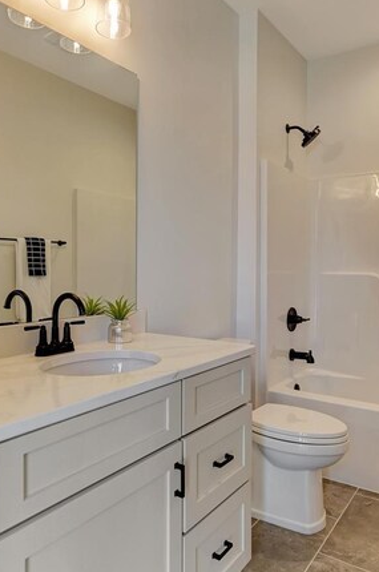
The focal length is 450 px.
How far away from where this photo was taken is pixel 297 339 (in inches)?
116

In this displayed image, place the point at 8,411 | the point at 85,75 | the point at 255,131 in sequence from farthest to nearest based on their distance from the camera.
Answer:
the point at 255,131 > the point at 85,75 > the point at 8,411

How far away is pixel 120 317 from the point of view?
168cm

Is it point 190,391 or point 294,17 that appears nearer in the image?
point 190,391

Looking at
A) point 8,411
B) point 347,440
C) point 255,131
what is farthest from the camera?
point 255,131

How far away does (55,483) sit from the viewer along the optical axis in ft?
2.97

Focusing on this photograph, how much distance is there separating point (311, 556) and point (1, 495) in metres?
1.61

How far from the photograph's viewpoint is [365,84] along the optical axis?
2.97m

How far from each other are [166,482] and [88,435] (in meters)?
0.36

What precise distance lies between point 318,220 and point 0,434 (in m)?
2.76

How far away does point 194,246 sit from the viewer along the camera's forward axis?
7.09 feet

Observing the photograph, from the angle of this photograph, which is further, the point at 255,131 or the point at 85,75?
the point at 255,131

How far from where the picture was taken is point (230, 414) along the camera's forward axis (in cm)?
153

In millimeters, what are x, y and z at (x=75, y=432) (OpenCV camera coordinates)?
(-242, 302, 940)

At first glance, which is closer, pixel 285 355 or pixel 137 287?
pixel 137 287

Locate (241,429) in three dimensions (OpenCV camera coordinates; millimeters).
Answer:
(176, 497, 1611)

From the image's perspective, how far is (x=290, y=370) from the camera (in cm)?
285

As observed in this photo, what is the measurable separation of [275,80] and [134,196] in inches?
58.2

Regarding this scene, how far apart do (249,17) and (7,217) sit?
1.92 m

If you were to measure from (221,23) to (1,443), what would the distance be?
233 centimetres

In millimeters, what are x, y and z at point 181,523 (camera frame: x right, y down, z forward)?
(-28, 669, 1306)

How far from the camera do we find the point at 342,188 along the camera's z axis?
3063 millimetres

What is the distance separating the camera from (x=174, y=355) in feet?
4.75
